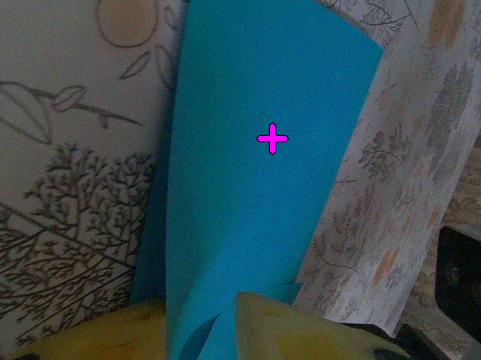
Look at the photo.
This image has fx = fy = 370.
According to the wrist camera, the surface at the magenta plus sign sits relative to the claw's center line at 3.5 centimetres up.
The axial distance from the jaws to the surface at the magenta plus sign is 3.2 centimetres.
